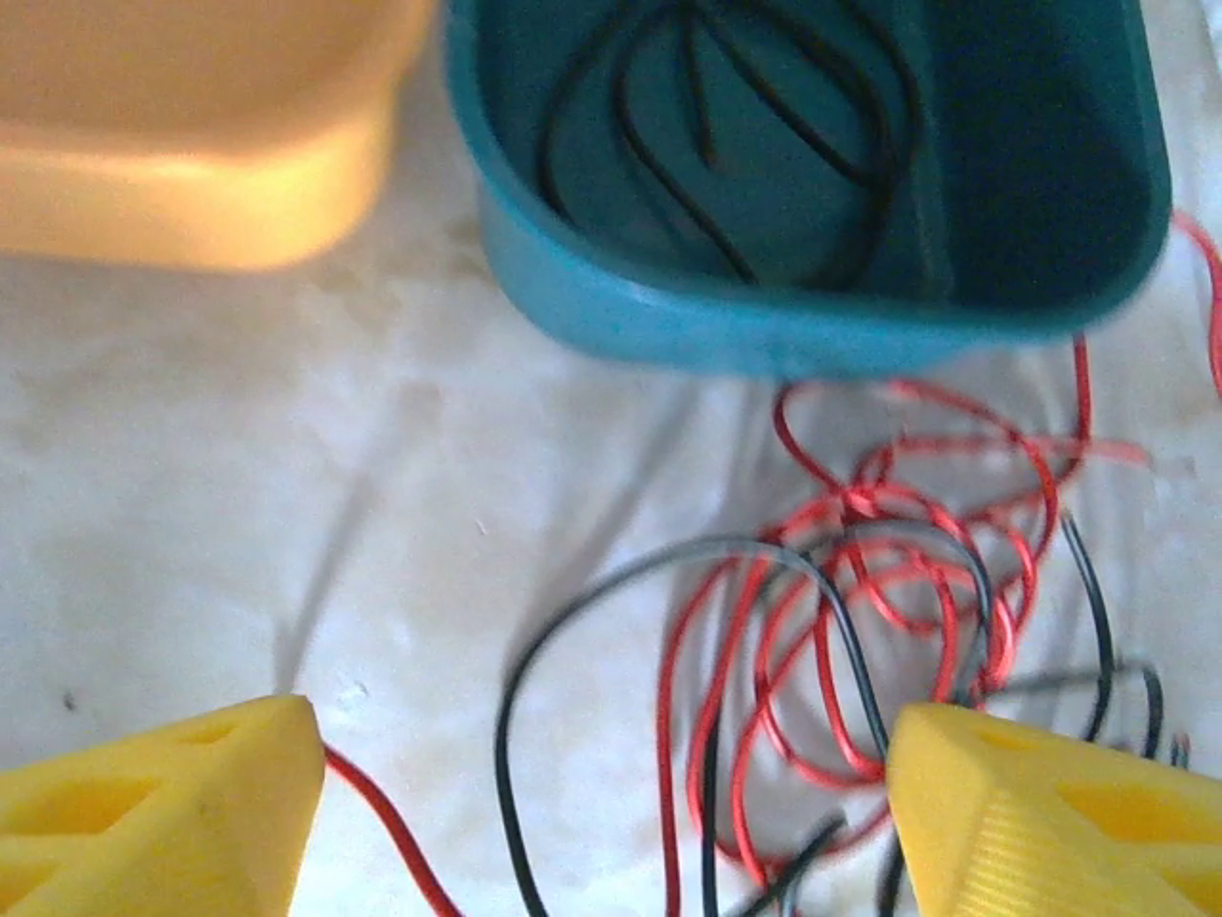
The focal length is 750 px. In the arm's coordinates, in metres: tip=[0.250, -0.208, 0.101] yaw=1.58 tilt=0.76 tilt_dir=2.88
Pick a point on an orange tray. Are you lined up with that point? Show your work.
Orange tray: pixel (176, 170)
Going straight down, the gripper lands at: (511, 708)
Offset right in the picture ~ -0.068 m
Offset up in the picture ~ 0.088 m
Picture right, in the arm's axes = (cos(yaw), sin(yaw)) = (cos(1.58), sin(1.58)) = (-0.009, 1.000)
Picture up, in the arm's axes = (-sin(yaw), cos(yaw)) = (-1.000, -0.009)
Move = offset right * picture right + offset up * picture up = -0.068 * (-0.009, 1.000) + 0.088 * (-1.000, -0.009) = (-0.087, -0.069) m
New position = tip + move = (0.250, -0.208) + (-0.087, -0.069) = (0.163, -0.277) m
Length of the move = sqrt((-0.087)**2 + (-0.069)**2) = 0.111 m
Lined up (within 0.02 m)? 0.111 >= 0.02, so no
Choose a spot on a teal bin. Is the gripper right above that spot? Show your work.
Teal bin: pixel (1020, 228)
Going straight down, the gripper lands at: (511, 708)
Offset right in the picture ~ 0.130 m
Offset up in the picture ~ 0.127 m
Picture right, in the arm's axes = (cos(yaw), sin(yaw)) = (cos(1.58), sin(1.58)) = (-0.009, 1.000)
Picture up, in the arm's axes = (-sin(yaw), cos(yaw)) = (-1.000, -0.009)
Move = offset right * picture right + offset up * picture up = 0.130 * (-0.009, 1.000) + 0.127 * (-1.000, -0.009) = (-0.128, 0.129) m
New position = tip + move = (0.250, -0.208) + (-0.128, 0.129) = (0.122, -0.079) m
Length of the move = sqrt((-0.128)**2 + 0.129**2) = 0.182 m
Lined up (within 0.02 m)? 0.182 >= 0.02, so no
